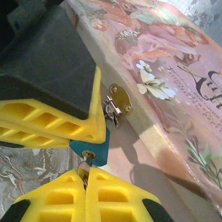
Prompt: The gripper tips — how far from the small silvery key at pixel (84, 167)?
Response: 0.9 cm.

